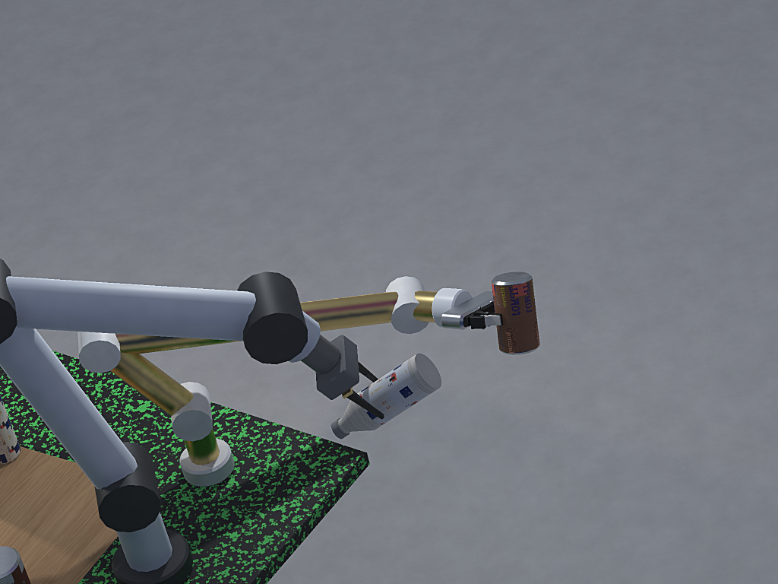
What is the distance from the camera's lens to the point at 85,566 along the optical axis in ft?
13.629

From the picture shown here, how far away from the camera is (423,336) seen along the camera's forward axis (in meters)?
5.563

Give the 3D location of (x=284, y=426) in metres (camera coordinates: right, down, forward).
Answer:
(-0.175, 0.226, 4.327)

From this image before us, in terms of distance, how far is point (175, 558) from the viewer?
4078mm

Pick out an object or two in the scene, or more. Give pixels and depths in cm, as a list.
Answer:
- can (516, 312): 412.3 cm

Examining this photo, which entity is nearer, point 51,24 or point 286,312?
point 286,312

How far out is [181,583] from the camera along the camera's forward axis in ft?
13.373

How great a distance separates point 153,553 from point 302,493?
281 mm

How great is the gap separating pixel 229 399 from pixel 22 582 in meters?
1.512

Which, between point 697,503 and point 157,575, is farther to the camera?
point 697,503

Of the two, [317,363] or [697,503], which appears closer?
[317,363]

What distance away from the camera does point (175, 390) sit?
415.0cm

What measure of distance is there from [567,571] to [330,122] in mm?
1693

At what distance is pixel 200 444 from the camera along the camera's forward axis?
4210mm

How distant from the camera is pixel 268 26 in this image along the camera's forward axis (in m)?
6.645

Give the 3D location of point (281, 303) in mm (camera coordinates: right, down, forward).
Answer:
(-159, 17, 3816)

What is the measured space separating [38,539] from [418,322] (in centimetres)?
71.6

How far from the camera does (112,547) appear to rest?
4.179 metres
